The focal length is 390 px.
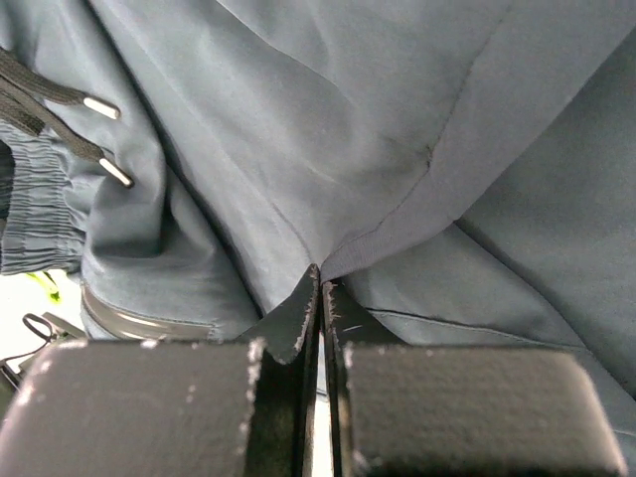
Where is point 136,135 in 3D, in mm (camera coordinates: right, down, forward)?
(-87, -47, 182)

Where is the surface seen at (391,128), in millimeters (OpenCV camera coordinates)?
(21, -32, 117)

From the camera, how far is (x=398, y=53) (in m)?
0.106

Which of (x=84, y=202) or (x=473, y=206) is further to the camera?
(x=84, y=202)

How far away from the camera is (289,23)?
121 millimetres

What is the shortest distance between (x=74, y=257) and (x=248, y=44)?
0.727 ft

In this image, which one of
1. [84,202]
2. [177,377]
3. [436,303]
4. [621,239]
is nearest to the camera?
[177,377]

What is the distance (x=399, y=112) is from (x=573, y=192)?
0.168 ft

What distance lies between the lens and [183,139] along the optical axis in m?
0.176

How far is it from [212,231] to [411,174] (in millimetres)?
106

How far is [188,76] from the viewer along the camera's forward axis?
151 mm

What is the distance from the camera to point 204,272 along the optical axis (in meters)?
0.177

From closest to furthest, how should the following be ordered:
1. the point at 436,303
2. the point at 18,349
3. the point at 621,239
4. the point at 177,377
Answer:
the point at 177,377 → the point at 621,239 → the point at 436,303 → the point at 18,349

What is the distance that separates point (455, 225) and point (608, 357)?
0.062 meters

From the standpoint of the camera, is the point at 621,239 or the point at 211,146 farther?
the point at 211,146

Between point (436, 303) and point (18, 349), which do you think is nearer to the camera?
point (436, 303)

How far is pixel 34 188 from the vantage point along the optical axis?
0.833 ft

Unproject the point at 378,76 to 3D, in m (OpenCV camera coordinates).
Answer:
(0.016, -0.046, 0.112)

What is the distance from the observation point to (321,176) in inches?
5.43

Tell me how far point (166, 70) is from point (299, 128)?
0.066 meters

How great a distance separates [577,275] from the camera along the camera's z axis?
0.356ft

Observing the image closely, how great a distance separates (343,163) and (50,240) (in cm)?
23.4

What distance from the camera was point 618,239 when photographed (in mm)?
99
